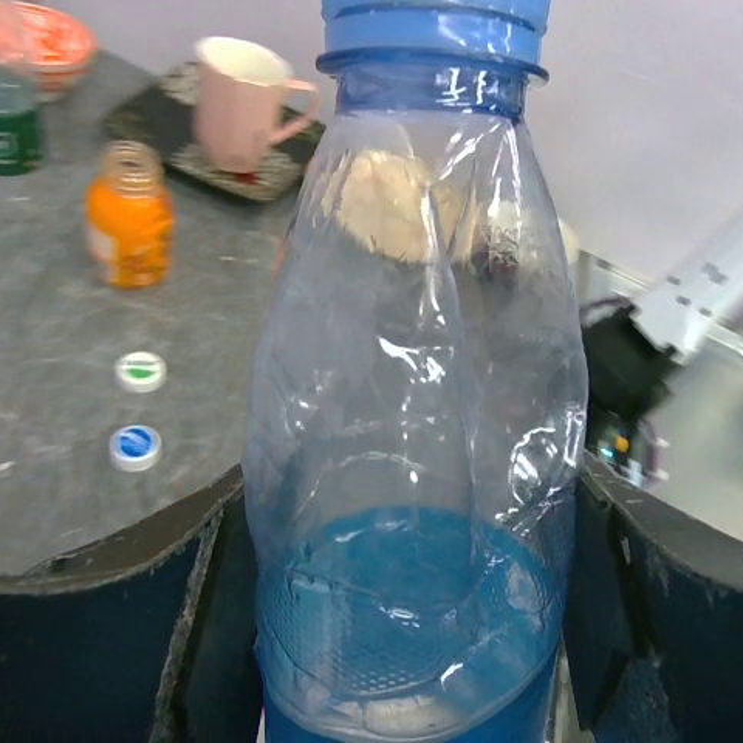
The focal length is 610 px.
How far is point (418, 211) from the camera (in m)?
0.086
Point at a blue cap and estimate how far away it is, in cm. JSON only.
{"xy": [506, 30], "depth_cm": 8.3}
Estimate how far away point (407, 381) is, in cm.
8.5
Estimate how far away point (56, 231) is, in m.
0.528
